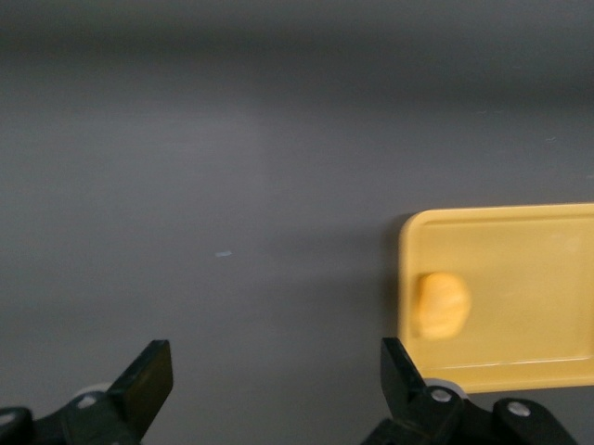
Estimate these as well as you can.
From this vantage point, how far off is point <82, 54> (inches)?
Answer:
Roughly 17.6in from the viewpoint.
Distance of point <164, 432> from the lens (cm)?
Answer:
Around 52.1cm.
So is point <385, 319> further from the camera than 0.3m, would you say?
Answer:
yes
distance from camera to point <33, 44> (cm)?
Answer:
44.4cm.
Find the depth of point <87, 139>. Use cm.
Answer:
46.2cm, roughly.
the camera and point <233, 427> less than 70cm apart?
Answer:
yes
